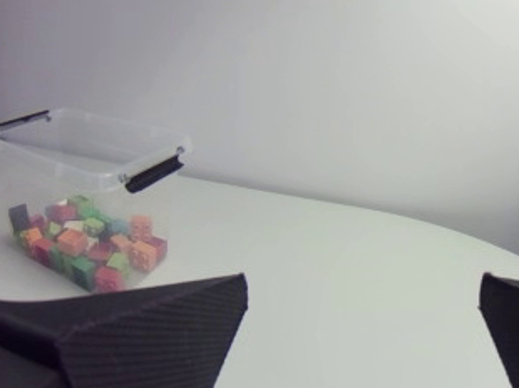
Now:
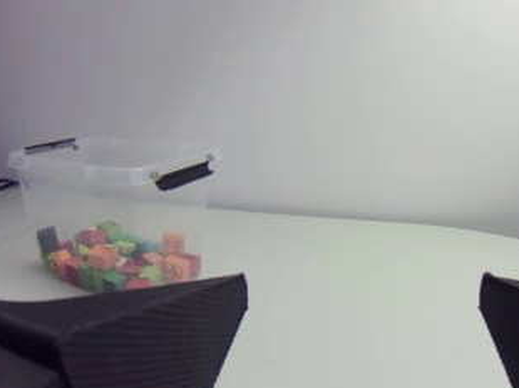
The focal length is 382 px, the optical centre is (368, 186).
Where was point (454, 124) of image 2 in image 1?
[434, 117]
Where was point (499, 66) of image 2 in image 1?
[489, 63]
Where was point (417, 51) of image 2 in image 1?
[406, 38]
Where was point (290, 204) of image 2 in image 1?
[261, 179]
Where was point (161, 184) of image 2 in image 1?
[130, 187]
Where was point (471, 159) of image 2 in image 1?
[446, 153]
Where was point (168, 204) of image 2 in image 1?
[136, 199]
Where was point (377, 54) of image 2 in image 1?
[364, 37]
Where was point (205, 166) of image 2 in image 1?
[175, 160]
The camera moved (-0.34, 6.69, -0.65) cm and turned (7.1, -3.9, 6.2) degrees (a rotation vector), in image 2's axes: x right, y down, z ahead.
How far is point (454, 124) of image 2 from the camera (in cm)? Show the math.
In image 1: (434, 117)
Lens distortion: small
Corrected for the turn = (434, 117) rotated by (-7.1, 3.9, -6.2) degrees = (455, 156)
Shift in y = 156 − 124 = 32 px
Pixels from centre = 156 − 186 = -30 px
Depth = (focal length × move down − pixels from centre × move ahead) / shift = (382 × 6.69 − (-30) × (-0.65)) / 32 = (2555.58 − 19.5) / 32 = 2536.08 / 32 = 79.3 cm
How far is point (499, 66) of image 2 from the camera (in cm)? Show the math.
In image 1: (489, 63)
Lens distortion: too large to triangulate
Estimated depth ≈ 76.2 cm
